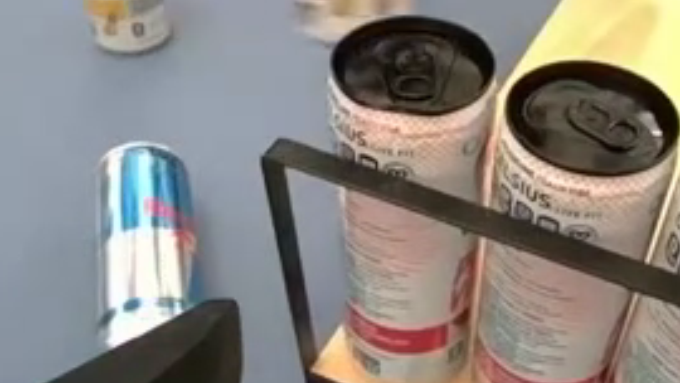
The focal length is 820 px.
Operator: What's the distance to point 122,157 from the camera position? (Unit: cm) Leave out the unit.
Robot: 46.7
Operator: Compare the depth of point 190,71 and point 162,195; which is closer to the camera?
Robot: point 162,195
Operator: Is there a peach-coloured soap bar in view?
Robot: No.
